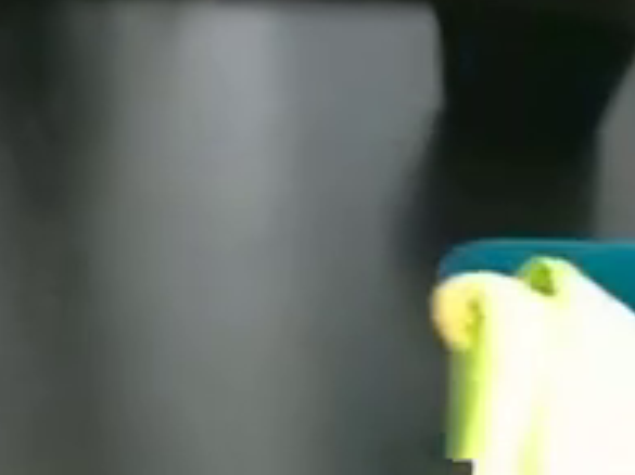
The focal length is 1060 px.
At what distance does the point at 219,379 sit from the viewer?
1.208 ft

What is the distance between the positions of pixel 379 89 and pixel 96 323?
204 mm

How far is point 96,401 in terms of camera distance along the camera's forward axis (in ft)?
1.175

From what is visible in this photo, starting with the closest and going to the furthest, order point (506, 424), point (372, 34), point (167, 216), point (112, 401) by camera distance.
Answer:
point (506, 424), point (112, 401), point (167, 216), point (372, 34)

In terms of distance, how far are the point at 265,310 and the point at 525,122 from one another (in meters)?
0.161

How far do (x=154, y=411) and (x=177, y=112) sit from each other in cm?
18.4

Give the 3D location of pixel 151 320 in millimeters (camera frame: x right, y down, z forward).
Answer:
(-57, 30, 391)

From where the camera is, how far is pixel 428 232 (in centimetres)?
43.9

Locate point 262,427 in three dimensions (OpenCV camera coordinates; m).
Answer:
(-0.017, 0.063, 0.351)

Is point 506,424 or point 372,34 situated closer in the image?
point 506,424

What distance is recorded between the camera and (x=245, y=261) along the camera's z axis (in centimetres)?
41.9

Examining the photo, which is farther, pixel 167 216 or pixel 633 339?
pixel 167 216

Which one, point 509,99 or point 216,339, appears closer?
point 216,339

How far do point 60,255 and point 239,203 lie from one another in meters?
0.074

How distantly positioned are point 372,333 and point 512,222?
0.096 metres

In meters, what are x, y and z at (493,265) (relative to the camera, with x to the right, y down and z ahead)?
(0.054, 0.008, 0.319)

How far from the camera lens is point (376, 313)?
399mm

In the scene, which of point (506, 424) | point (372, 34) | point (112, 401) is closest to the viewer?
point (506, 424)

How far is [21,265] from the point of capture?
1.350 ft

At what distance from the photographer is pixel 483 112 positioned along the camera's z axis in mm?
488

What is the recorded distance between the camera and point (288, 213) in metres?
0.446

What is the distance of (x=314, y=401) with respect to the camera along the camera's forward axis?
36.2 centimetres

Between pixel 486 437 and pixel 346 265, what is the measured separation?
188mm
